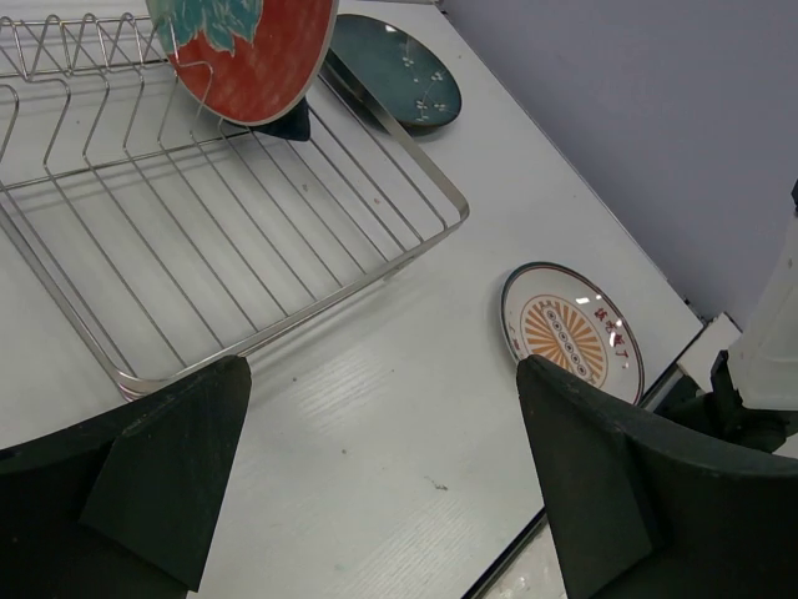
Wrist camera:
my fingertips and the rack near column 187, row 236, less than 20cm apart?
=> No.
